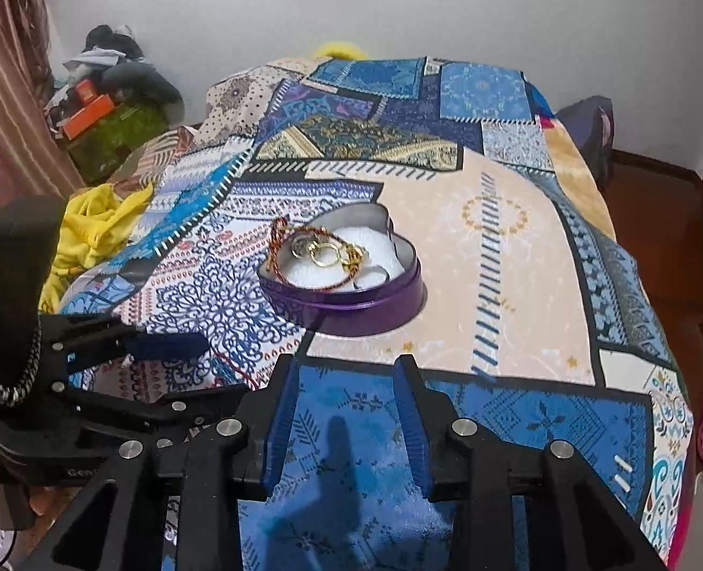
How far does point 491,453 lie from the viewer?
0.066 meters

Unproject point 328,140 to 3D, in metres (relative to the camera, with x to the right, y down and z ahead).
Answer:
(-0.026, -0.169, 0.359)

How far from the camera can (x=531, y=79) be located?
42.71 inches

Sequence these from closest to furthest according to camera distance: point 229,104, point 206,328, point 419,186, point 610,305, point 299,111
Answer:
point 610,305 → point 206,328 → point 419,186 → point 299,111 → point 229,104

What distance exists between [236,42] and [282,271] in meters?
1.569

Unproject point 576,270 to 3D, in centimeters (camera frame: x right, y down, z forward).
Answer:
(15.3, -1.0, 18.8)

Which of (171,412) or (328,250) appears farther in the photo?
(328,250)

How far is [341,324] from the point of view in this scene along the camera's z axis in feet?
0.619

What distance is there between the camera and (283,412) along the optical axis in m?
0.090

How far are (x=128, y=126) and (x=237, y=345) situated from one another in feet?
5.527

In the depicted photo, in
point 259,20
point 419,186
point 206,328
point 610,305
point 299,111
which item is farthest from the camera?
point 259,20

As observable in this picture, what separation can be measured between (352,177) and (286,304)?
0.173 m

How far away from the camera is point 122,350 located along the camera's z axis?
0.545 ft

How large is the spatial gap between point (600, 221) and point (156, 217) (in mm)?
755

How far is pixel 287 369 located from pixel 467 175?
26.3 cm

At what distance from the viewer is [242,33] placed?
3.736 ft

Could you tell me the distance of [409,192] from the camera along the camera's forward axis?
294 mm

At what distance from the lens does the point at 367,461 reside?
0.449 feet

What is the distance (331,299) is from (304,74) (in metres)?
0.687

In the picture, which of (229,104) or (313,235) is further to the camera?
(229,104)

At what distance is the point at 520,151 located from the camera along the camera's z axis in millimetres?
487

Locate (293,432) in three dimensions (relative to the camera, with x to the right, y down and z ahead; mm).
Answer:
(-30, 77, 159)

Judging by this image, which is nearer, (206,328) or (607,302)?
(607,302)
